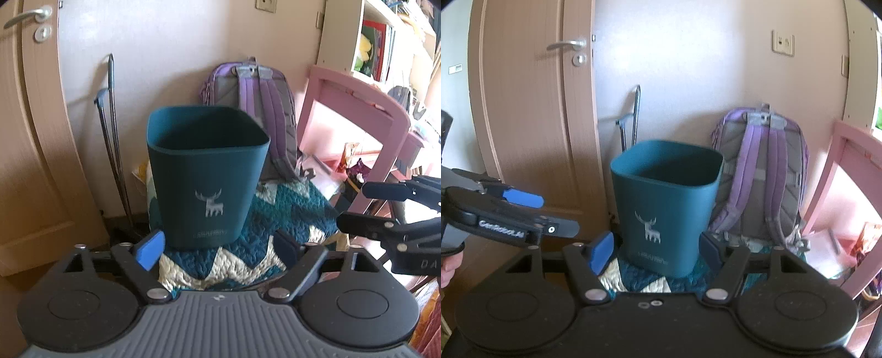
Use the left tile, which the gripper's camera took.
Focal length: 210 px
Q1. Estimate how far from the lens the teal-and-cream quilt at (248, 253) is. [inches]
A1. 19.8

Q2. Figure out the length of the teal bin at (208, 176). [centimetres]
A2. 35.4

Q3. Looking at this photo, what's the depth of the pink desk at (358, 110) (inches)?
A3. 22.8

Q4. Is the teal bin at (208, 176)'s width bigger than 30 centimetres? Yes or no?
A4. no

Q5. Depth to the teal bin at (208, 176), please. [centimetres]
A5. 33.5

